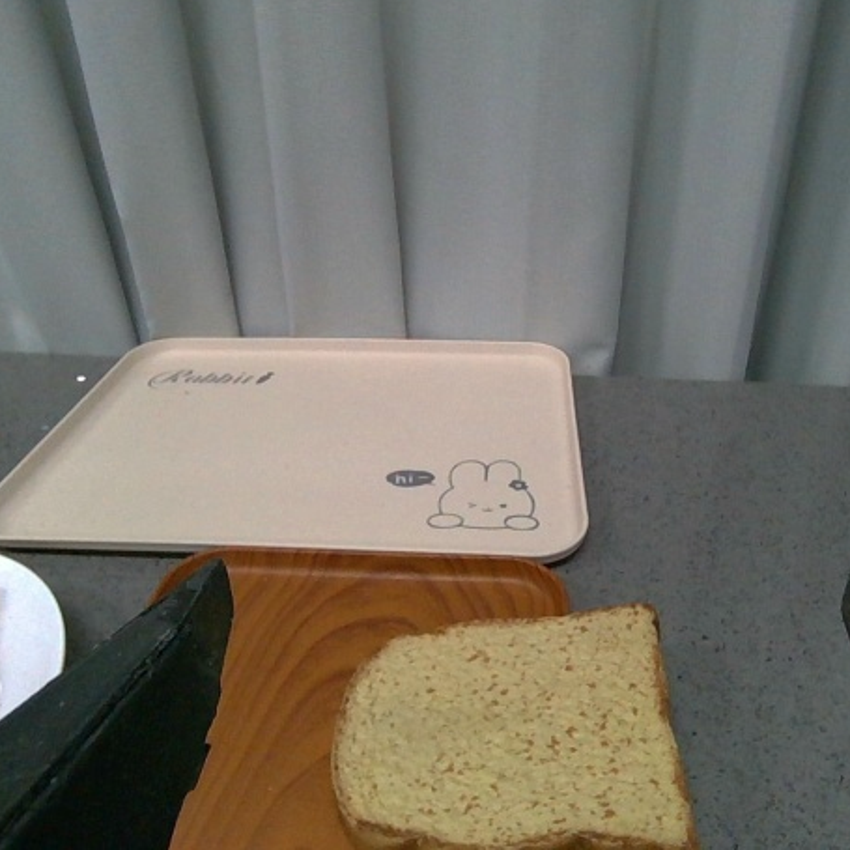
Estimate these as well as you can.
Reaching the orange-brown wood-grain tray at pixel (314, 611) means the fingers travel 8.8cm left, 22.3cm down and 21.4cm forward.
